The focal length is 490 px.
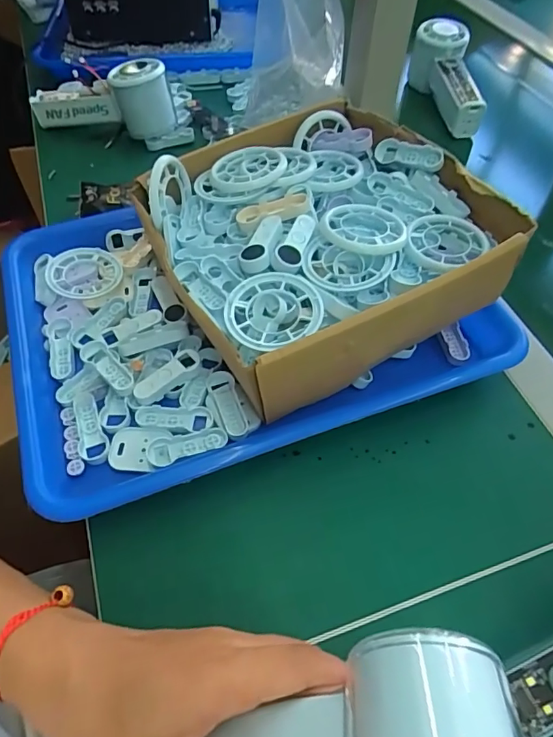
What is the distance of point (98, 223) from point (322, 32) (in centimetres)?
22.7

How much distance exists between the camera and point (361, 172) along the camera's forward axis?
360 millimetres

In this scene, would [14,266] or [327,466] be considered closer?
[327,466]

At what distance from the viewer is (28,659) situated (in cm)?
20.5

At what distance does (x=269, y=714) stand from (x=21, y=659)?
0.347 ft

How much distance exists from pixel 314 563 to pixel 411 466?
0.088 meters

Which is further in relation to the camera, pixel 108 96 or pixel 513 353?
pixel 108 96

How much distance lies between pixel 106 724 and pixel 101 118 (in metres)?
0.525

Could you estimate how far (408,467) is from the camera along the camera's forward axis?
0.320 m

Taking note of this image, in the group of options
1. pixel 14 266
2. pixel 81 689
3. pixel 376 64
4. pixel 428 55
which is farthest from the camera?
pixel 428 55

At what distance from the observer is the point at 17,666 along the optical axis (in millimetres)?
204

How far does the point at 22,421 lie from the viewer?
30.7 centimetres

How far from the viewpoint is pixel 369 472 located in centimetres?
31.9

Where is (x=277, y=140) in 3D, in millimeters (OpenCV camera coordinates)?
(1, -175, 378)

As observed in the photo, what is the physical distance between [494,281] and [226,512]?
221mm

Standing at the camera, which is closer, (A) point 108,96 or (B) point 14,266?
(B) point 14,266

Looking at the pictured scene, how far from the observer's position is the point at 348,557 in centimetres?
31.5

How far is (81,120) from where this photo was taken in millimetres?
514

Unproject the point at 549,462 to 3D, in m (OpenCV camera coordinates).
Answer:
(0.176, 0.061, 0.324)

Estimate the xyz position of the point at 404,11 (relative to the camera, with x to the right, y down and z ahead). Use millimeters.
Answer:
(110, -306, 424)

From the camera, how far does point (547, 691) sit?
0.721 ft

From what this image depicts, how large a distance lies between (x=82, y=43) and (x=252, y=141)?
423 mm

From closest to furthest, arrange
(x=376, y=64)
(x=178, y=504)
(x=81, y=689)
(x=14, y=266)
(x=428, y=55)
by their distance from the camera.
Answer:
(x=81, y=689)
(x=178, y=504)
(x=14, y=266)
(x=376, y=64)
(x=428, y=55)
